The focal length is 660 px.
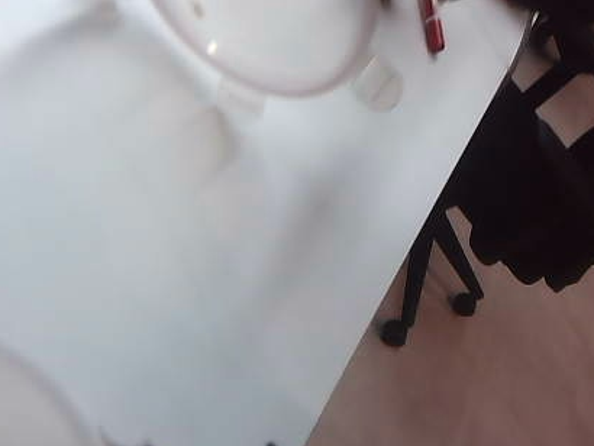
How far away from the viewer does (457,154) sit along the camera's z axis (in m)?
0.67

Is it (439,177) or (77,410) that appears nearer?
(77,410)

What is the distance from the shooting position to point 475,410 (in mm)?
1607

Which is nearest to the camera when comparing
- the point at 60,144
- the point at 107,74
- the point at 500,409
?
the point at 60,144

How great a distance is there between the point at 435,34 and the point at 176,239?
43.6 centimetres

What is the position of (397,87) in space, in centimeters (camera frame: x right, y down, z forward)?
(9.5, -12.8, 61.9)

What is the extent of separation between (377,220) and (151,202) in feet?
0.72

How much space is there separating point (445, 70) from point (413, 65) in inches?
2.80

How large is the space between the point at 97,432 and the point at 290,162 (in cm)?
23.3

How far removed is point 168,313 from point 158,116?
119mm

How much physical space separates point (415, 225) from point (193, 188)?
239 millimetres

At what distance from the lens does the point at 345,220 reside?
1.622ft

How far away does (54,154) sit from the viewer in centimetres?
32.8

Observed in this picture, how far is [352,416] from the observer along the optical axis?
4.287 ft

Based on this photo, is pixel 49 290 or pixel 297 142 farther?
pixel 297 142

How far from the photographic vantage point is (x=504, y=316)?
1852mm

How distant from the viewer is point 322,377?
0.42m

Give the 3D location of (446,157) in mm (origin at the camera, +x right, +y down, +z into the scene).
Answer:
(148, -65, 653)

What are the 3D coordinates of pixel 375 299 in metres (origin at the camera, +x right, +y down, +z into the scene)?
(0.058, 0.056, 0.490)

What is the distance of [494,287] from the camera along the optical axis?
187.1 centimetres

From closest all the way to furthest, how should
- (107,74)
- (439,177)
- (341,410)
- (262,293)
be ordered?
(107,74), (262,293), (439,177), (341,410)

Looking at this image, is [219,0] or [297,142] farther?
[297,142]

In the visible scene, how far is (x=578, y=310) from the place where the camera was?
2222mm
